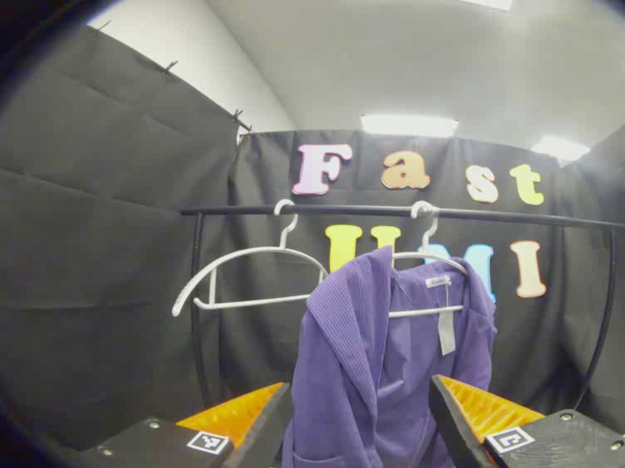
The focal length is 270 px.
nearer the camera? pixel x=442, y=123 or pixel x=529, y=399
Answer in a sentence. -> Of pixel x=529, y=399 and pixel x=442, y=123, the one nearer the lens is pixel x=529, y=399.
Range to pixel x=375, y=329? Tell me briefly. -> The camera's distance to pixel x=375, y=329 comes out to 330 millimeters.
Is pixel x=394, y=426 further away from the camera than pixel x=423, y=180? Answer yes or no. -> no
